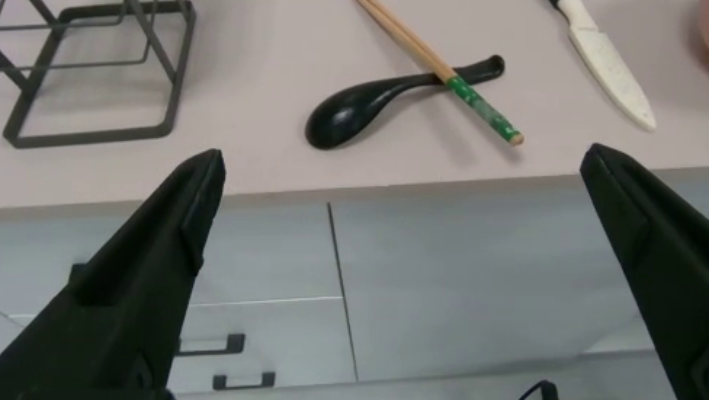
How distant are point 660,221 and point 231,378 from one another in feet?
2.661

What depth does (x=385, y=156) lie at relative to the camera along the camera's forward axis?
32.6 centimetres

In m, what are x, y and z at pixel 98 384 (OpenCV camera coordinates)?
(-0.036, 0.026, 0.068)

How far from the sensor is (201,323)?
57.1cm

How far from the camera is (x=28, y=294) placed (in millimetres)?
488

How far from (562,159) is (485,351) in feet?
1.677

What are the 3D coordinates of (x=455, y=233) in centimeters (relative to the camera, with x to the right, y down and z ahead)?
(8.4, 2.8, 39.8)

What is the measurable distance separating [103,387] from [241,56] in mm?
362

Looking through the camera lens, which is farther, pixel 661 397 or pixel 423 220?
pixel 661 397

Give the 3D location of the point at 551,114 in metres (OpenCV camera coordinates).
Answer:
(0.144, -0.063, 0.343)

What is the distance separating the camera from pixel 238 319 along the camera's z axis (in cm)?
56.4

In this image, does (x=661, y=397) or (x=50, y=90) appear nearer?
(x=50, y=90)

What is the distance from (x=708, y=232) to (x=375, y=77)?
0.306 metres

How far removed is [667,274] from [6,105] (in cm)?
45.0

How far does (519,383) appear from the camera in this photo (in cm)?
96.1

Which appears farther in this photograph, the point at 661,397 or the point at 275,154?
the point at 661,397

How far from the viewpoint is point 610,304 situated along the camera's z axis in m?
0.595

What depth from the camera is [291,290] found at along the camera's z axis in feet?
1.614

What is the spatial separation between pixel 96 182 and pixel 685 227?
34.1 centimetres

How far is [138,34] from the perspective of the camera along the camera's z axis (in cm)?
42.2

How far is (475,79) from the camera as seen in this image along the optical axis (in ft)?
1.181
